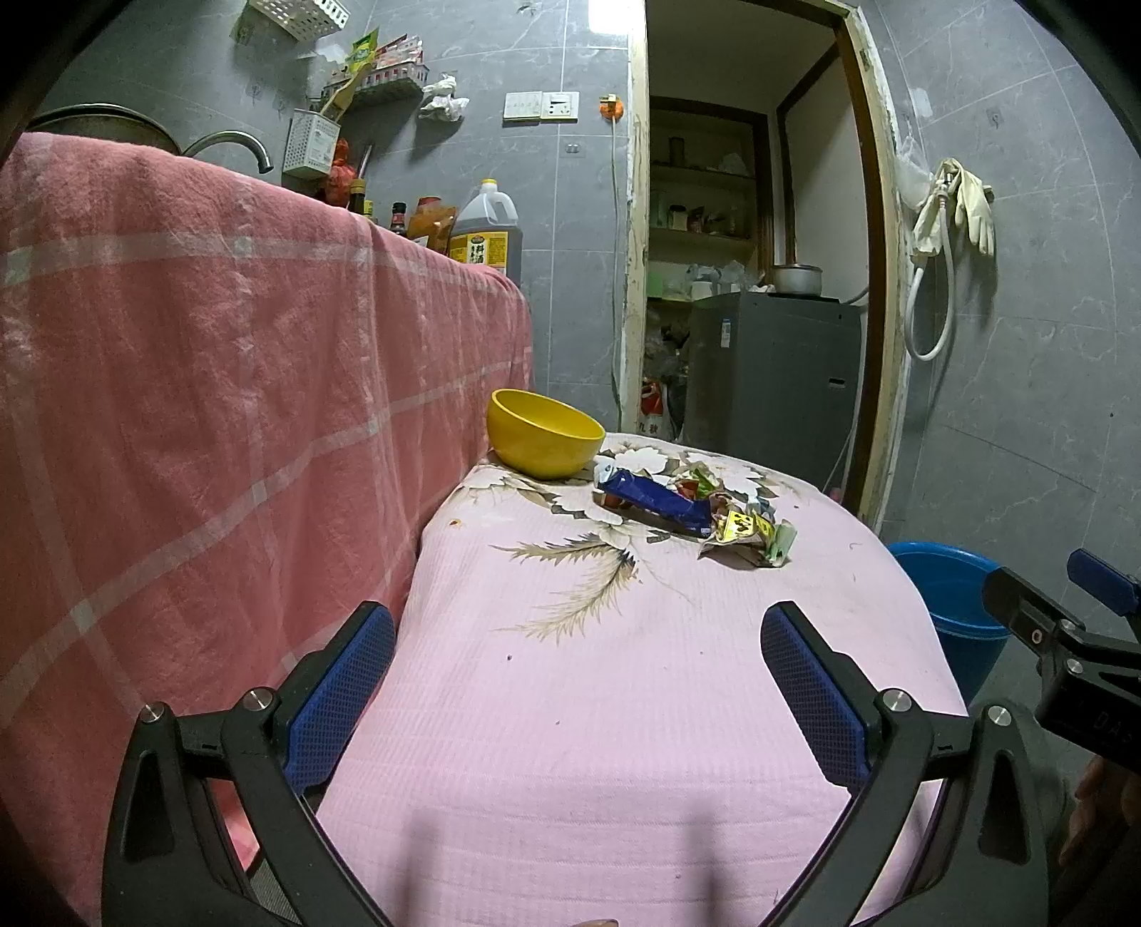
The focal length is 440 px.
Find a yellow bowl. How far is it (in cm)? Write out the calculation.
Location: (540, 436)
Edges: (486, 415), (592, 457)
Size in the image = sqrt((592 - 486)^2 + (457 - 415)^2) = 114 px
Real size ≈ 12.2 cm
Depth = focal length * real size / size in the image = 440 * 12.2 / 114 = 47.1 cm
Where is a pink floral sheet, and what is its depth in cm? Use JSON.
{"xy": [580, 731], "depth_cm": 17.8}
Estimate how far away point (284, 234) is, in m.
0.142
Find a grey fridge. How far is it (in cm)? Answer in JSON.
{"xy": [774, 365], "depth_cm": 125.1}
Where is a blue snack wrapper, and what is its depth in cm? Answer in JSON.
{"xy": [640, 490], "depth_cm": 40.8}
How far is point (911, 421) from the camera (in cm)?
90.5
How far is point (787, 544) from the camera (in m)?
0.351
